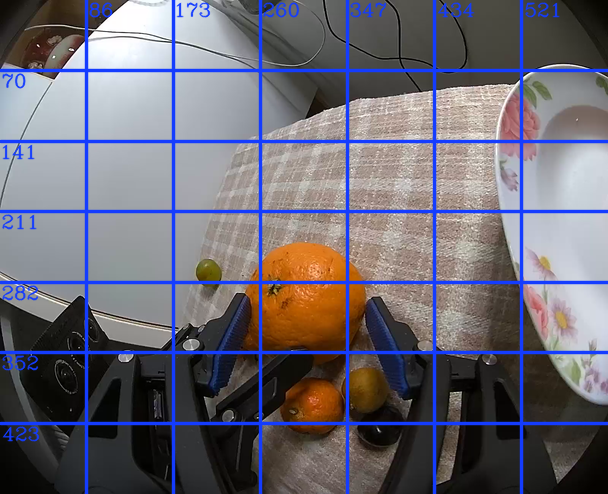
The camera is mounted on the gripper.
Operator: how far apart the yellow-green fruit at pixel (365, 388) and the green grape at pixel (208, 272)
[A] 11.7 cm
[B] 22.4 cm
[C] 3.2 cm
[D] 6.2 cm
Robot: B
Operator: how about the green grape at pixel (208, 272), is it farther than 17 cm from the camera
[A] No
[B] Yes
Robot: B
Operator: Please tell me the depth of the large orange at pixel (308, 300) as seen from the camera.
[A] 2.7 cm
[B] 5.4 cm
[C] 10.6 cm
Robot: C
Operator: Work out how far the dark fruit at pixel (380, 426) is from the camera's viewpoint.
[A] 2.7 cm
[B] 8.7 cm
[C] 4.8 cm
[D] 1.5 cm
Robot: B
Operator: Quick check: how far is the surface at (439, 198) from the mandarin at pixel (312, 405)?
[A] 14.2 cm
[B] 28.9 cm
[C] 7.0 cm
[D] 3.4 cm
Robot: A
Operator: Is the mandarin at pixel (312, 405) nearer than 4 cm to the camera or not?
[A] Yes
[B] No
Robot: B
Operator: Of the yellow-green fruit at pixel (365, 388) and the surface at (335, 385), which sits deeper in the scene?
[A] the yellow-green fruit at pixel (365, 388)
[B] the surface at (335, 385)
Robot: B
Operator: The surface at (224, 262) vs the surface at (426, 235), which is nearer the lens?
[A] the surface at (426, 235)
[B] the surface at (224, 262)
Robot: A
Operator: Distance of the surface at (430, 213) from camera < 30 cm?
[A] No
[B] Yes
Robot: B
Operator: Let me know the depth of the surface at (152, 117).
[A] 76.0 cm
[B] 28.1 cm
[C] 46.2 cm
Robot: B
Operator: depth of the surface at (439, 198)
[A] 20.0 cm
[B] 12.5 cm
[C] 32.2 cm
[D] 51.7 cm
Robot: B
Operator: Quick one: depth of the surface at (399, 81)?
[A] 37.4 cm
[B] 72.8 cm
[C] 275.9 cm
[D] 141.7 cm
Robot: A
